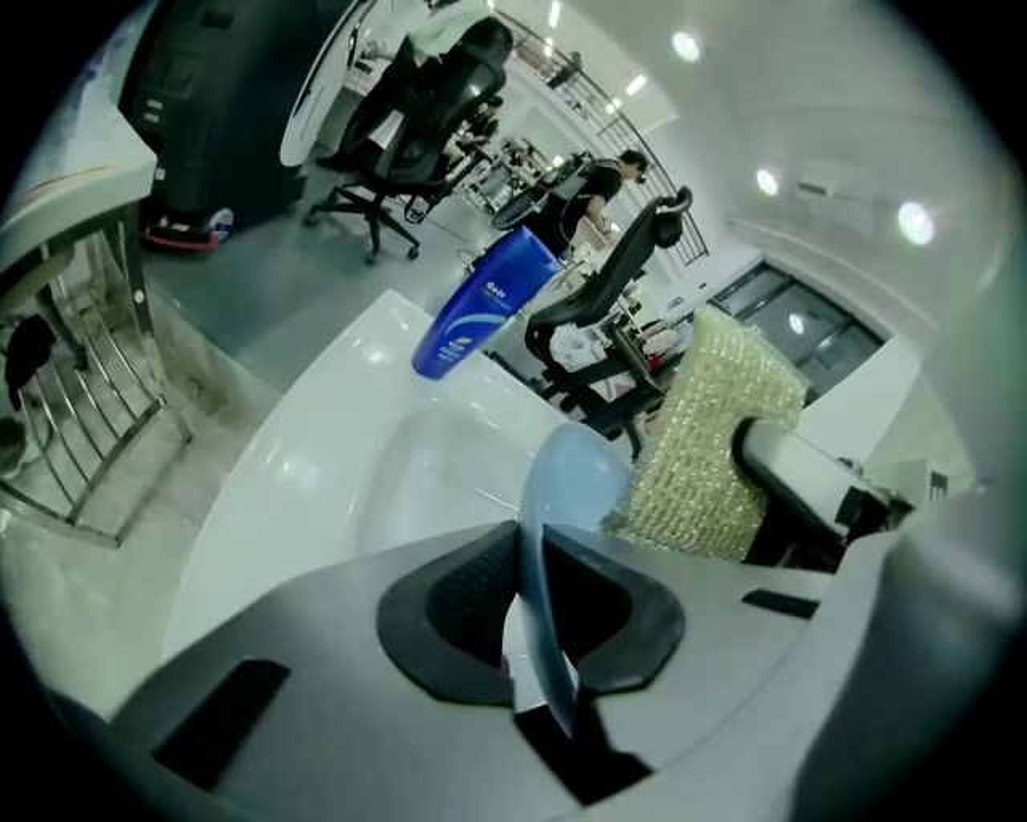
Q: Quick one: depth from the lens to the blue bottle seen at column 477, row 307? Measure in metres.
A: approximately 0.197 metres
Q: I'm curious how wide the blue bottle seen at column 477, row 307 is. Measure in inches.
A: approximately 2.0 inches
